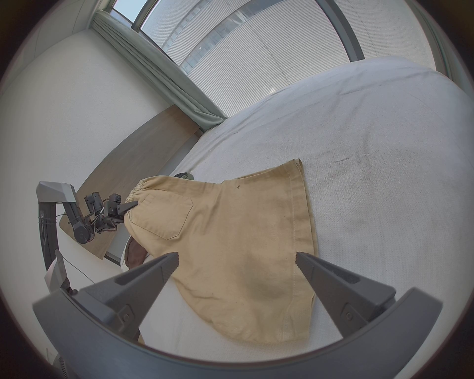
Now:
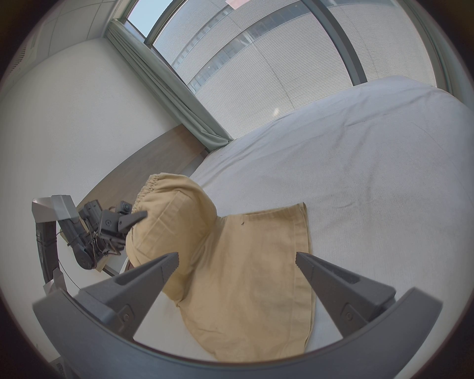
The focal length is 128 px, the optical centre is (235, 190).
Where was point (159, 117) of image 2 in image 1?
[151, 99]
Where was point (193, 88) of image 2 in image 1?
[184, 70]
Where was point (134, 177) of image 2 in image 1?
[129, 161]
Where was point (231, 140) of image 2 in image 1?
[226, 118]
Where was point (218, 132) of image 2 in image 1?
[213, 110]
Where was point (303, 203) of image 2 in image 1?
[298, 159]
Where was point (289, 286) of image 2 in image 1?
[288, 240]
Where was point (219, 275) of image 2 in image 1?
[215, 239]
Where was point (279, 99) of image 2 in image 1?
[274, 75]
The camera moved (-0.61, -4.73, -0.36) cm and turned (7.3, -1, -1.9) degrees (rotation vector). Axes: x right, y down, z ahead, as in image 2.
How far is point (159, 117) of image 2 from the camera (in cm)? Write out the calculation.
In image 1: (151, 99)
Lens distortion: too large to triangulate
Estimated depth ≈ 107.6 cm
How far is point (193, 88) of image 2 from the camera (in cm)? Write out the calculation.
In image 1: (184, 70)
Lens distortion: too large to triangulate
Estimated depth ≈ 103.0 cm
